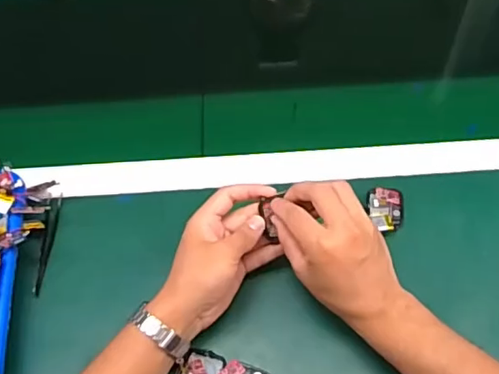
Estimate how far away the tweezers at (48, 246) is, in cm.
55.5
